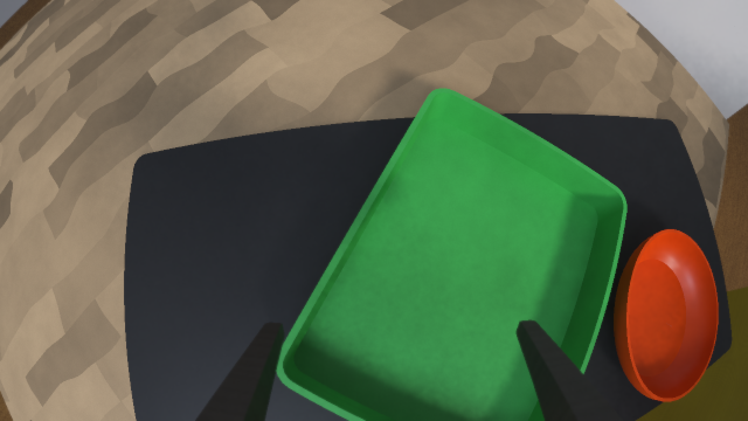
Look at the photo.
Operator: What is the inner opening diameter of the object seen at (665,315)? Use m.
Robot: 0.12
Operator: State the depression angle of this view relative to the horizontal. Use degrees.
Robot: 71
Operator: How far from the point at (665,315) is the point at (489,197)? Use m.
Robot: 0.18
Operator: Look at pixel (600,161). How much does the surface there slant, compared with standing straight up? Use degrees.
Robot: 90
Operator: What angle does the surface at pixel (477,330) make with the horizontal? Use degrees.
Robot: 0
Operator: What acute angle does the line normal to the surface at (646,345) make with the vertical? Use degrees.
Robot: 0
